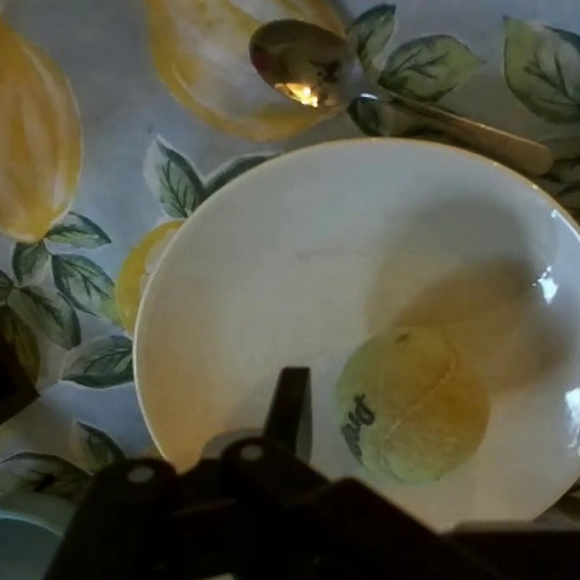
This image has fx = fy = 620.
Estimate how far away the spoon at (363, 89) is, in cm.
25.0
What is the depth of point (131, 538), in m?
0.092
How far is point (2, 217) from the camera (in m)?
0.277
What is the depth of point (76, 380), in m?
0.312
